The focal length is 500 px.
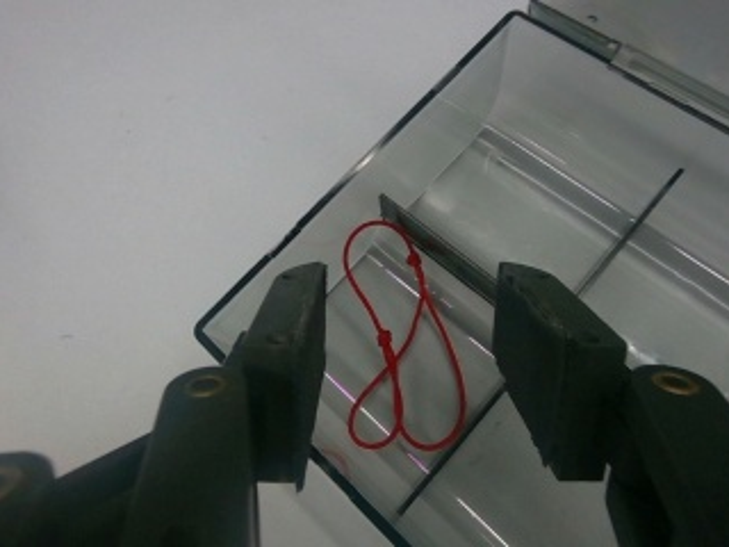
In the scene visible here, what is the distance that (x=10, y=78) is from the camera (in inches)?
8.61

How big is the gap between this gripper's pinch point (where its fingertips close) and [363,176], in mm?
36

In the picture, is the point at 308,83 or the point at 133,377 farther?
the point at 308,83

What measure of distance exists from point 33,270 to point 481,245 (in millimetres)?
162

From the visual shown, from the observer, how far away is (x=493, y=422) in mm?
141

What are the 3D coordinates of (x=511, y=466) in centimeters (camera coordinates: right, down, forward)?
(4.1, 5.3, 13.6)

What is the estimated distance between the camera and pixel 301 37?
8.04 inches

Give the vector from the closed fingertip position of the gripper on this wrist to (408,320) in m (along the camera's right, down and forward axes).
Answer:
(0.004, 0.008, 0.042)

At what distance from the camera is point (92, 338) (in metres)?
0.169

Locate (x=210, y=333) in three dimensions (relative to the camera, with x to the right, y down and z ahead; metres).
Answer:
(-0.036, 0.014, 0.116)

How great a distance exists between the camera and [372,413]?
14.7cm

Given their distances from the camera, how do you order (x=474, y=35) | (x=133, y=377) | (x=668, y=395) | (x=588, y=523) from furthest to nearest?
(x=474, y=35) > (x=133, y=377) > (x=588, y=523) > (x=668, y=395)

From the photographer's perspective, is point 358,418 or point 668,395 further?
point 358,418

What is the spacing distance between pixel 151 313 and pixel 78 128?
0.092 metres

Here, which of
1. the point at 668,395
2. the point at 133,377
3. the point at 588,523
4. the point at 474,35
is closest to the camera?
the point at 668,395

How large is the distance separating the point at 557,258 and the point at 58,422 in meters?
0.169

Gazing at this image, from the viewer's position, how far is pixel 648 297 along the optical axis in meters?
0.147

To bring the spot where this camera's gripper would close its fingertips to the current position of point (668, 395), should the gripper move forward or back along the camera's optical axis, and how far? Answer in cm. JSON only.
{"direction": "back", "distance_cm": 4.8}

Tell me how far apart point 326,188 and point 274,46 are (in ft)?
0.239

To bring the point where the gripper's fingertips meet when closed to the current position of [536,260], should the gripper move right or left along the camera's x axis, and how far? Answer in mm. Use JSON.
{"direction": "right", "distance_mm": 45}

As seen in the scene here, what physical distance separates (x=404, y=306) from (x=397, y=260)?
15mm

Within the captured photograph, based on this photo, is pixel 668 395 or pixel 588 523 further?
pixel 588 523

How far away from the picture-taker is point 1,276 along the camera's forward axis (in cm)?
18.3

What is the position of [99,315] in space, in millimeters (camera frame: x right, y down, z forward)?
(-92, 15, 172)

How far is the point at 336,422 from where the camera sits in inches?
5.82

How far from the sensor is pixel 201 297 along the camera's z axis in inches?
6.66

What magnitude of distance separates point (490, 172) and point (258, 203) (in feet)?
0.271
